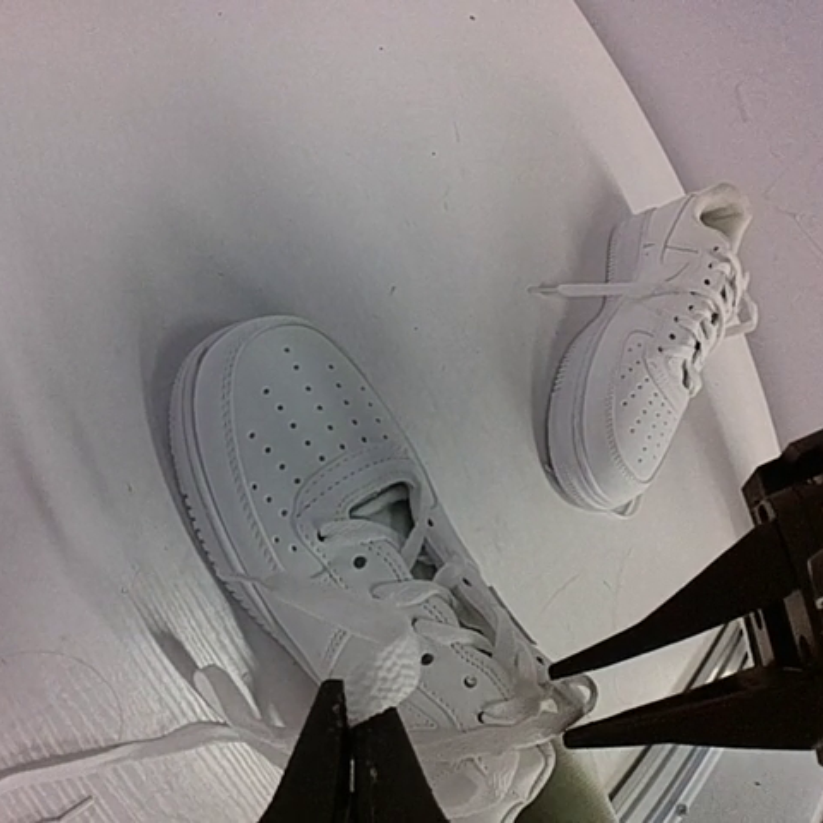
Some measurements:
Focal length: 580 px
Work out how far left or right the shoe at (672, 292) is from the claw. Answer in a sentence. For the fingers to line up with the shoe at (672, 292), the hand should shift 7.9 in to the right.
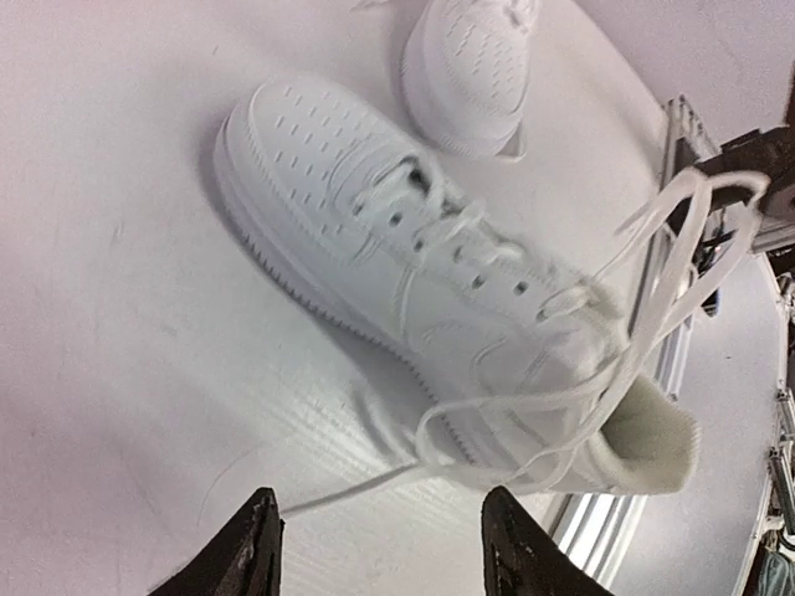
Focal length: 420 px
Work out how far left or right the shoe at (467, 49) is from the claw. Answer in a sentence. For the fingers to line up with the shoe at (467, 49), the hand should shift 1.9 in to the right.
